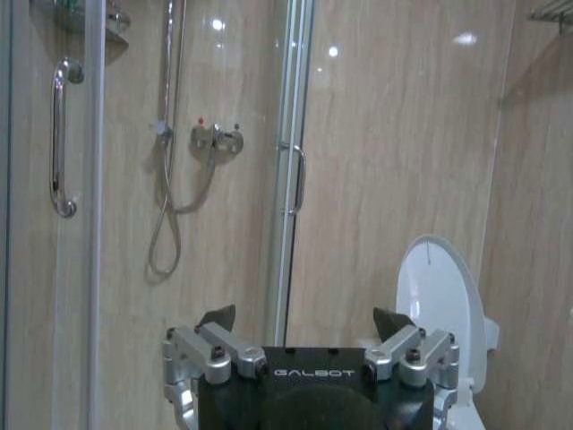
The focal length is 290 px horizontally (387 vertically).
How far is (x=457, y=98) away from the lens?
55.65 inches

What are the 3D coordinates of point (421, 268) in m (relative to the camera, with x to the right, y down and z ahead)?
(0.501, 0.142, 1.121)

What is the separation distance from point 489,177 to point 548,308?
0.516 meters

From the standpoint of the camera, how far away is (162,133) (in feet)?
3.366

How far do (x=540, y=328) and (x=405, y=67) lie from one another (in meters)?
0.996

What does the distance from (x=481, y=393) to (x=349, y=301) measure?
0.754m

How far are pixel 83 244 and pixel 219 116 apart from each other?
2.737 ft

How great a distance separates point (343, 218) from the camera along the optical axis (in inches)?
50.71

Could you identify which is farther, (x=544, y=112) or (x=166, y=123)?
(x=544, y=112)

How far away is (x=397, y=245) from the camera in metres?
1.347

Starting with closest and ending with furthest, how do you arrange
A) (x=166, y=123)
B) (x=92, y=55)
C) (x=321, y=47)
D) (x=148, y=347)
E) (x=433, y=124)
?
1. (x=92, y=55)
2. (x=166, y=123)
3. (x=148, y=347)
4. (x=321, y=47)
5. (x=433, y=124)

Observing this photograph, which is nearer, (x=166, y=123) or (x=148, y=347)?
(x=166, y=123)

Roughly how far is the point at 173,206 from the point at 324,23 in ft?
2.810

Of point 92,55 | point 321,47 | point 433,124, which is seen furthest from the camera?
point 433,124

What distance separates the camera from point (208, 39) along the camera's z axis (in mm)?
1155

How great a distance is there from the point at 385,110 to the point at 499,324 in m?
0.907

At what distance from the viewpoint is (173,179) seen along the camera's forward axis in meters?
1.139

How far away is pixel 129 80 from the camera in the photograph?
1.097 meters

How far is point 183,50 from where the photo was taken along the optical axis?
3.726 feet

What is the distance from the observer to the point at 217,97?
1.169 meters

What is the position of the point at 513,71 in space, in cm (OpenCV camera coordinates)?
(108.7, -54.0, 142.4)

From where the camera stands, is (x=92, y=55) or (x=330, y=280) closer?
(x=92, y=55)

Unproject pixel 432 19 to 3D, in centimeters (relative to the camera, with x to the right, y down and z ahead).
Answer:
(66.9, -70.4, 137.1)
